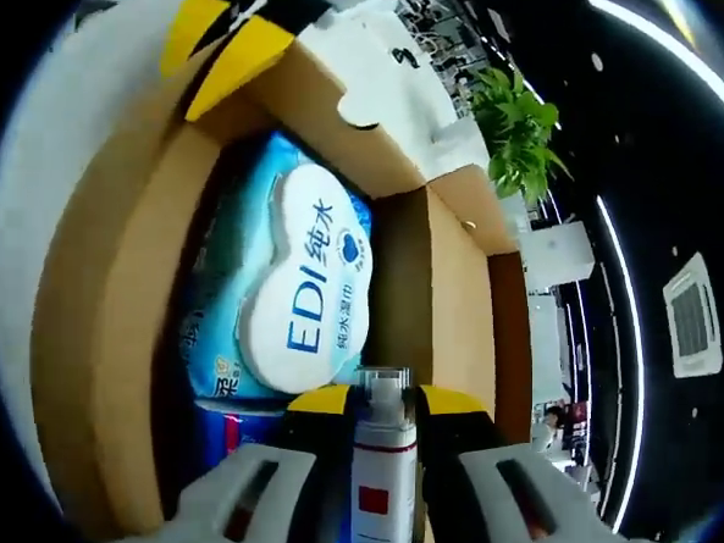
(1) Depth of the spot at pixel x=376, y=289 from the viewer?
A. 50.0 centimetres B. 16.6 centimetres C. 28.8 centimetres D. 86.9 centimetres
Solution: B.
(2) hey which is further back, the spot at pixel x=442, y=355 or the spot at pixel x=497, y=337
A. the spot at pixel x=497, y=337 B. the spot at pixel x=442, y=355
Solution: A.
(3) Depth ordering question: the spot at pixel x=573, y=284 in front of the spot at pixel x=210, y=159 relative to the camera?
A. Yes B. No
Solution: B.
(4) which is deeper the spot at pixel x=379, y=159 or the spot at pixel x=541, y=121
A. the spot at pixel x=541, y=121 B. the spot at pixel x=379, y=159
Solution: A.
